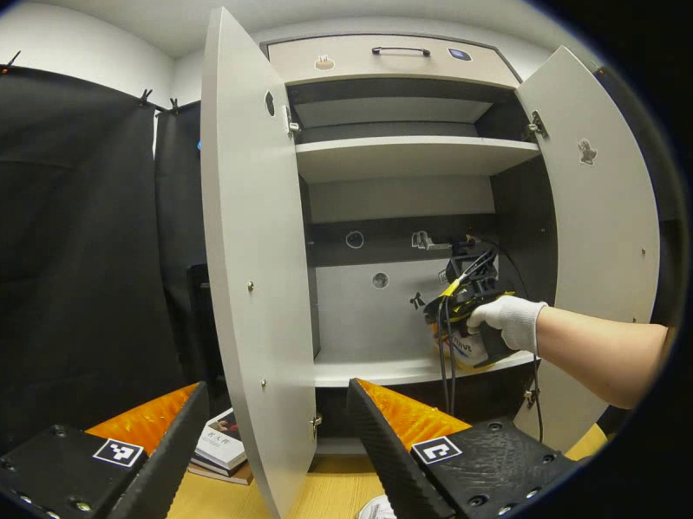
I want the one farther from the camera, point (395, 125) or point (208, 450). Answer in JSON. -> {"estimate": "point (395, 125)"}
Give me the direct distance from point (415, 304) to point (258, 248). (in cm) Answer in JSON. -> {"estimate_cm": 51.8}
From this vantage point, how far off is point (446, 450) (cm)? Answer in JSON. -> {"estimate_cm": 7.0}
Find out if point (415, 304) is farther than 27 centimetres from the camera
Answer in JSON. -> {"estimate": true}
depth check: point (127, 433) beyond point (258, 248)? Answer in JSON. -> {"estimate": false}
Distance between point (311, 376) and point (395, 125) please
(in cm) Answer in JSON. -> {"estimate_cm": 67.1}
